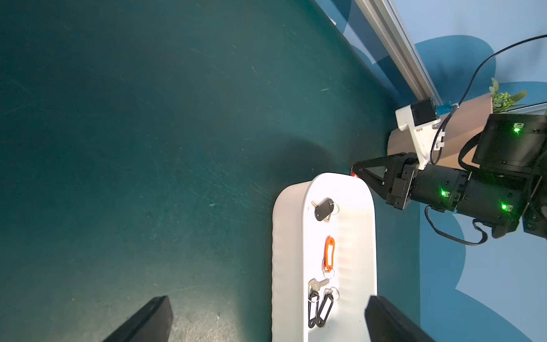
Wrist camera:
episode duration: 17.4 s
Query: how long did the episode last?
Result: the episode lasted 17.4 seconds.
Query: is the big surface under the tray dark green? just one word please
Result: yes
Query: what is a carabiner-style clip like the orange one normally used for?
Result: it's normally used to clip things like keys onto a bag or belt loop.
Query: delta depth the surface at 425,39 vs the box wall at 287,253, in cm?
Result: 18.0 cm
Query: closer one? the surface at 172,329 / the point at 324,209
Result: the surface at 172,329
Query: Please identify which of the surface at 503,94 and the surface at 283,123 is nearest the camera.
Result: the surface at 283,123
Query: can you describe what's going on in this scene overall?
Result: a black robot arm with glowing green lights is reaching over to the edge of a white tray on a dark green surface. the tray holds some small metal and plastic items, including an orange clip. behind the arm there's a blue patterned area and a bit of a leafy plant.
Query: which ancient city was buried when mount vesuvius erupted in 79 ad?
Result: pompeii was buried by the eruption of mount vesuvius.
